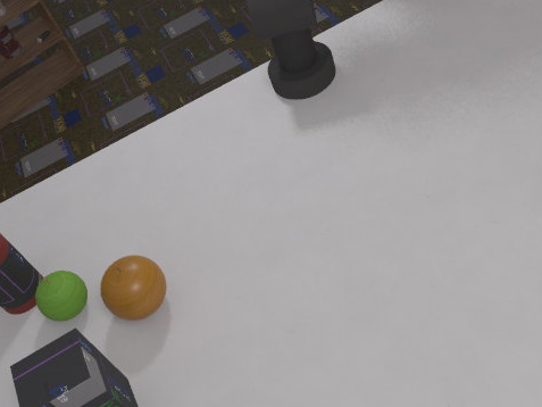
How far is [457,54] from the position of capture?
93.9 cm

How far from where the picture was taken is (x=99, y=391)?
2.094 feet

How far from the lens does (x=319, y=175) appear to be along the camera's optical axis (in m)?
0.869

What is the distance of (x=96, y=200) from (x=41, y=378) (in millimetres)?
368

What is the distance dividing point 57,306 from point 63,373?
175 millimetres

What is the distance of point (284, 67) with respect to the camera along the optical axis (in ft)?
3.136

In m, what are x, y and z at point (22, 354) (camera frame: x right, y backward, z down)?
(-0.311, -0.820, 0.188)

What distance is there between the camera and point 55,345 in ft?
2.152

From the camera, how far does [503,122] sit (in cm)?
84.0

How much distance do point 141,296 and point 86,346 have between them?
10.5 cm

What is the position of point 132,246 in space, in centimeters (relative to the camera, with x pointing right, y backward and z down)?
(-18.5, -88.2, 5.7)

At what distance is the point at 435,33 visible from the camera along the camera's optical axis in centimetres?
97.9

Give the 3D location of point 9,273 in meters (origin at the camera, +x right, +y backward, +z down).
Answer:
(-0.324, -0.815, 0.086)

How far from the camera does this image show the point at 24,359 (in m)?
0.655

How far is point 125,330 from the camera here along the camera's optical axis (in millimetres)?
799
